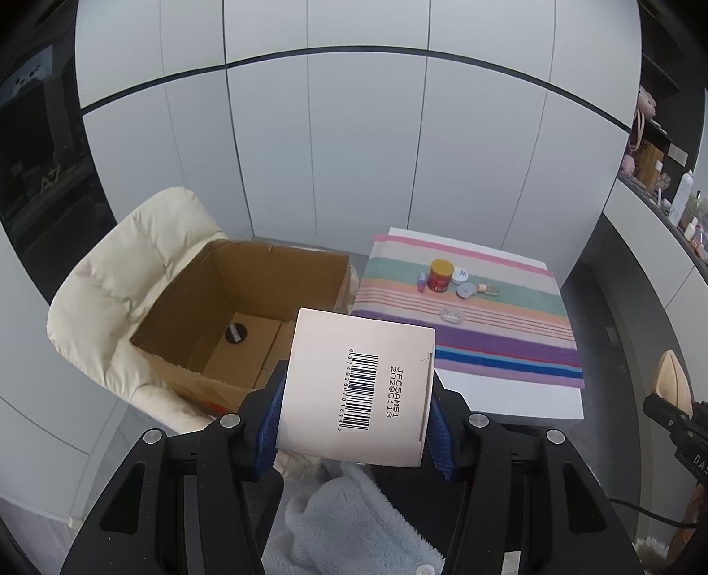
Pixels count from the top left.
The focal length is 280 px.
point x=325, y=322 camera depth ... 0.099 m.
point x=352, y=172 camera depth ... 1.133 m.
point x=453, y=417 camera depth ... 0.077 m.
point x=487, y=441 camera depth ... 0.062 m.
point x=368, y=230 camera depth ... 1.320 m.
point x=489, y=361 camera depth ... 0.506 m.
point x=377, y=202 depth estimate ... 1.205 m.
